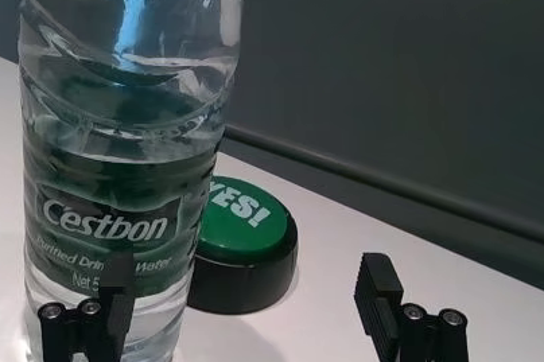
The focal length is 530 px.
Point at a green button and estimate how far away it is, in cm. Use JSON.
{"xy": [243, 228], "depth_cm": 25.4}
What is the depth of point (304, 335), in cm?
25.5
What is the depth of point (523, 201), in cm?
60.6
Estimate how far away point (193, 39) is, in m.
0.127
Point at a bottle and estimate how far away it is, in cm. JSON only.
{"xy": [132, 3], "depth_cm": 11.9}
